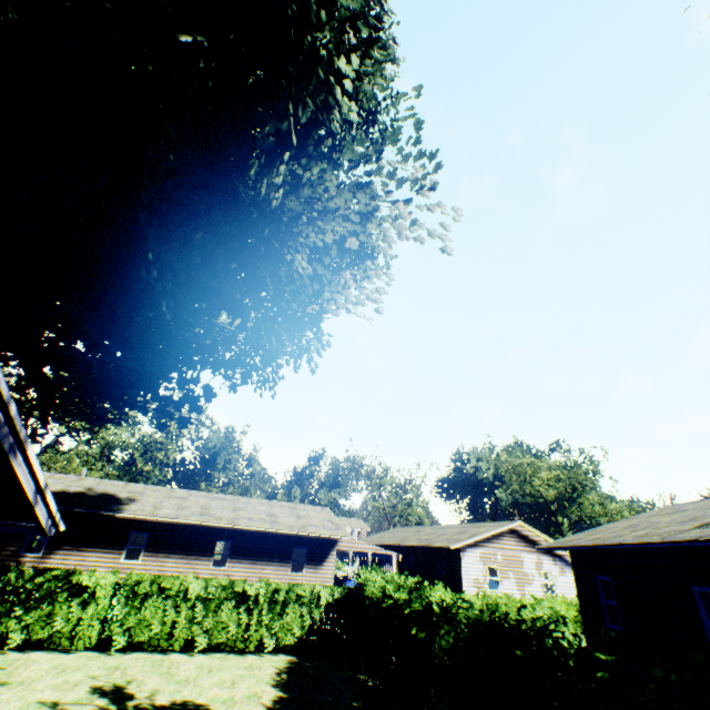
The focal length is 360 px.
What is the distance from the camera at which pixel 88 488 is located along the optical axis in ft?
77.7

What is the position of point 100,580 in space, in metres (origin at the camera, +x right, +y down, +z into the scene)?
(-8.96, 7.95, 12.50)

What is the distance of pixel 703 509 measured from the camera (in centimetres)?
1191

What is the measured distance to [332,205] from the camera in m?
9.98

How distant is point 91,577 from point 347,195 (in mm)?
15443

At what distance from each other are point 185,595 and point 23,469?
1175 centimetres

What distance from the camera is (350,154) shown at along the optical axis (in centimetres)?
995

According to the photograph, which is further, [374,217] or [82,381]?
[82,381]

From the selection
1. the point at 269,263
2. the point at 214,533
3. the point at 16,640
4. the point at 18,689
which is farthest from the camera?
the point at 214,533

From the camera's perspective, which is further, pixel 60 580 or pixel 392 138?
pixel 60 580

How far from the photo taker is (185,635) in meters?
12.5

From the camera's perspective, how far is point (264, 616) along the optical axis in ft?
44.5

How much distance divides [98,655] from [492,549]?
24.2 metres

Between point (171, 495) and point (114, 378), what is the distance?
1338 cm

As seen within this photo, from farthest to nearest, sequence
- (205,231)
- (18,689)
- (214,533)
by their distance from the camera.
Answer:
(214,533)
(18,689)
(205,231)

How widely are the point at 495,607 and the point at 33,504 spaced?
7.71 meters

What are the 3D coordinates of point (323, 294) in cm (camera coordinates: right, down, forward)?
(-121, -232, 1361)

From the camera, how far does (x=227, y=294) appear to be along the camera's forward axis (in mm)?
13656

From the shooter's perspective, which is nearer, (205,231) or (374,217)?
(205,231)

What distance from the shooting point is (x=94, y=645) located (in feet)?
40.0

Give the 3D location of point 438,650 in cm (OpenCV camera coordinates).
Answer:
(114, 403, 484)

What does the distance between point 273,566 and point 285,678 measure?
43.5 ft

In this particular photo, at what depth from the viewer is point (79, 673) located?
392 inches
